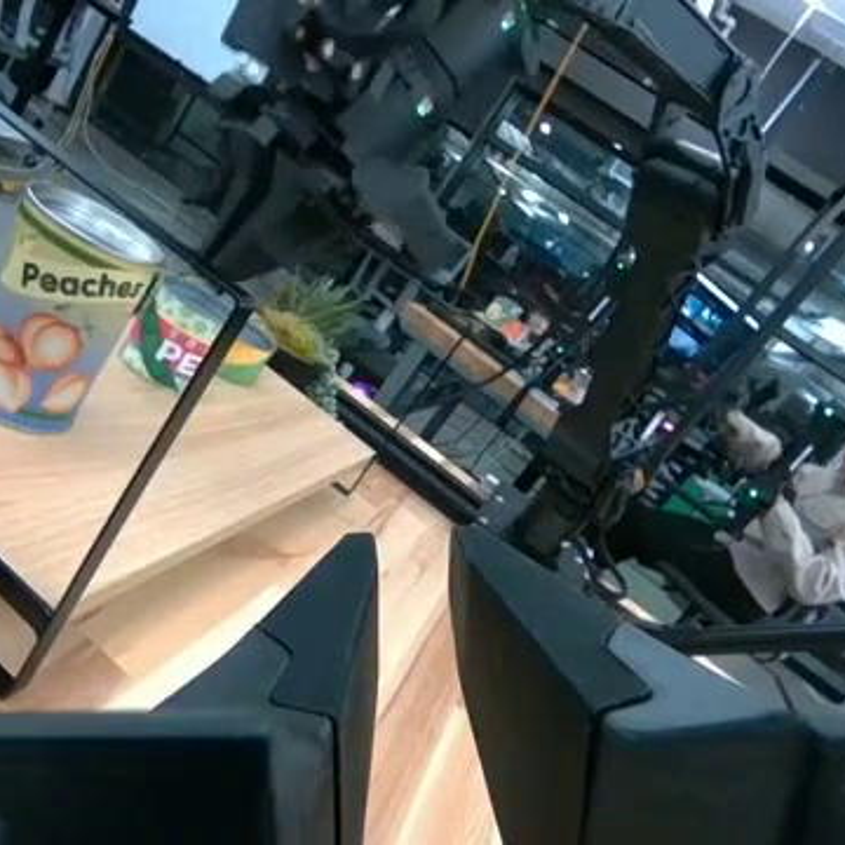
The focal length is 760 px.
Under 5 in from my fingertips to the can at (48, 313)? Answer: No
